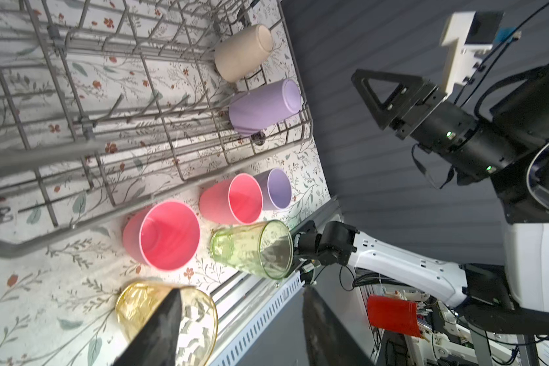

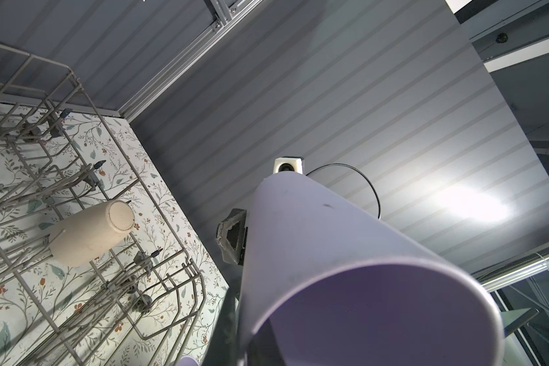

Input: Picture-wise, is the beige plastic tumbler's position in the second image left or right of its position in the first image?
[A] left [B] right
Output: A
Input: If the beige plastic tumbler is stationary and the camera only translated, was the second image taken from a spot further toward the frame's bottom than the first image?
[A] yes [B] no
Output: B
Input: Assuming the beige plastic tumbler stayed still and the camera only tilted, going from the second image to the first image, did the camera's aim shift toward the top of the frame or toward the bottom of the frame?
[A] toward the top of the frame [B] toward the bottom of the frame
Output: B
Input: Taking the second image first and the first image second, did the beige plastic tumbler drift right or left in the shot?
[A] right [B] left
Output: A
